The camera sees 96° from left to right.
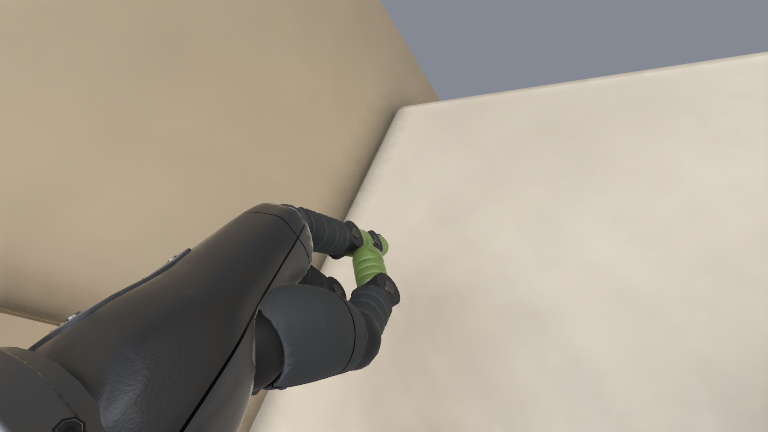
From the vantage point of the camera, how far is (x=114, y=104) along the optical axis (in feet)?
0.835

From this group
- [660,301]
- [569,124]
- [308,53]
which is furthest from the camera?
[308,53]

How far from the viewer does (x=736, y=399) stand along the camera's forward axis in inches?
7.00

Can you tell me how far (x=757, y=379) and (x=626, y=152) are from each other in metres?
0.163

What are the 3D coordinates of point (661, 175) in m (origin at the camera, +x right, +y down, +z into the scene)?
(0.198, -0.029, 0.250)

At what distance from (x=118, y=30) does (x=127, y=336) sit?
0.282 m

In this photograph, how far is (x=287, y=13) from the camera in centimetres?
35.1

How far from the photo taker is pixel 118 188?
0.261 meters

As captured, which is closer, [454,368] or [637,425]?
[637,425]

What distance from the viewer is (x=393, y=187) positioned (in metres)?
0.402

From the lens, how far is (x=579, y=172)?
0.938 feet

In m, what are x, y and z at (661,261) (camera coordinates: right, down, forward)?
(0.178, 0.029, 0.225)

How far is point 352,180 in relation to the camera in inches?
17.24

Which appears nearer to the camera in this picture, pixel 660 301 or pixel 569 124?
pixel 660 301

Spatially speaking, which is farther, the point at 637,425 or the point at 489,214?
the point at 489,214

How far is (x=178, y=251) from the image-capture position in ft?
0.968

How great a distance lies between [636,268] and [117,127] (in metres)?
0.376

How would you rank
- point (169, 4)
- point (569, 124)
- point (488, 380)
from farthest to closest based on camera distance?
point (569, 124) > point (169, 4) > point (488, 380)

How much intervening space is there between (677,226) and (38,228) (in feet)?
1.376

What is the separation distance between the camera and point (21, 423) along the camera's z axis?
1.87 inches

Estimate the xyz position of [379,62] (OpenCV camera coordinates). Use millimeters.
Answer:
(-6, -200, 456)

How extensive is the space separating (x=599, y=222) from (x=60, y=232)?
379mm

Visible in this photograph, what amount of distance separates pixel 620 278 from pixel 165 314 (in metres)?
0.259
